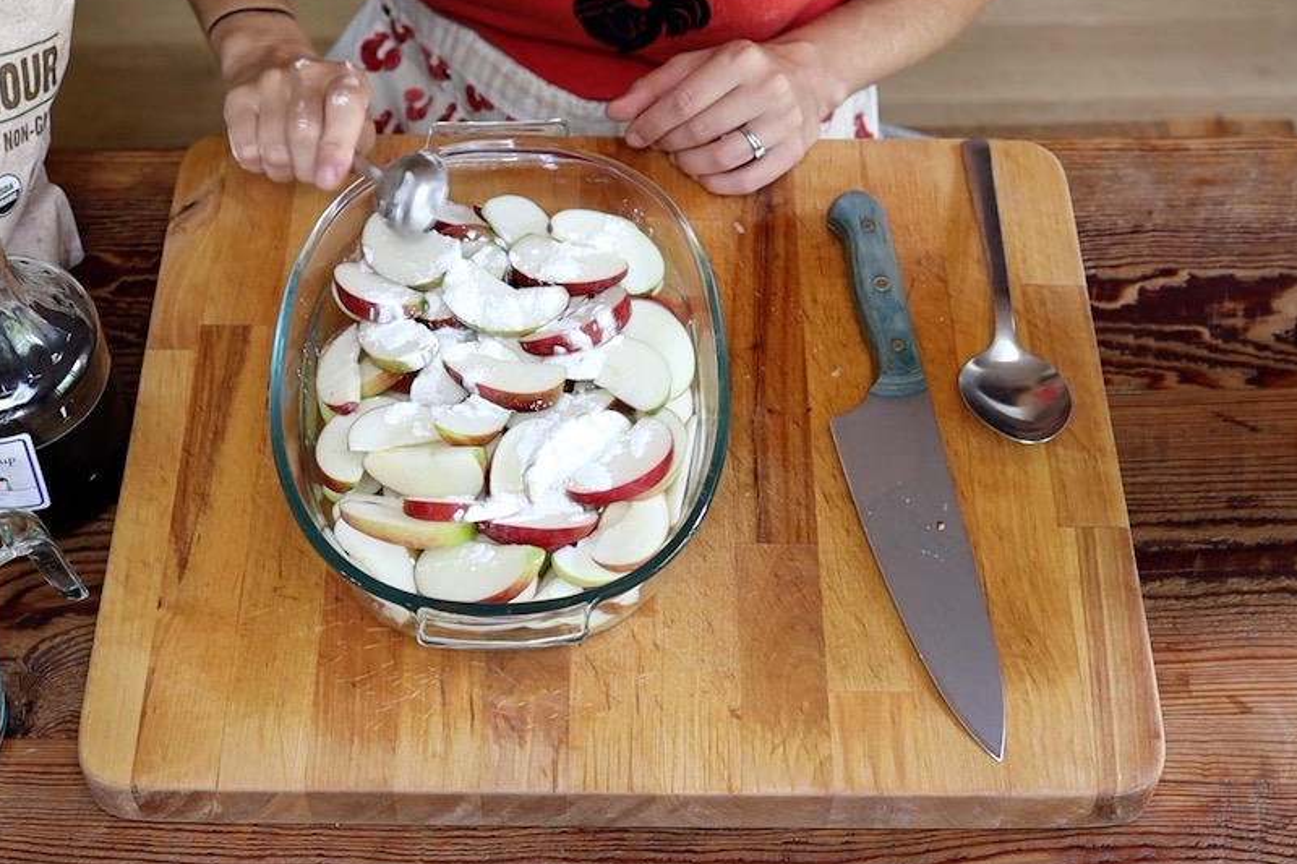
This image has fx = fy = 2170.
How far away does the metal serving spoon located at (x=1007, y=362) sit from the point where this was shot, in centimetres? Roughly 110.3 cm
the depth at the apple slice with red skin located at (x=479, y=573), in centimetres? Roughly 97.8 cm
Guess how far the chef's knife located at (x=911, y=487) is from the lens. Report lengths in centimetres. Roughly 105.7 cm
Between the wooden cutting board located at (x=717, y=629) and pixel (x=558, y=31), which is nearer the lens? The wooden cutting board located at (x=717, y=629)
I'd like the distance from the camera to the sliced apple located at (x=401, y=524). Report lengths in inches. Roughly 38.9 in
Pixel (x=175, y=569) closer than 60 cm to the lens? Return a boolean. False
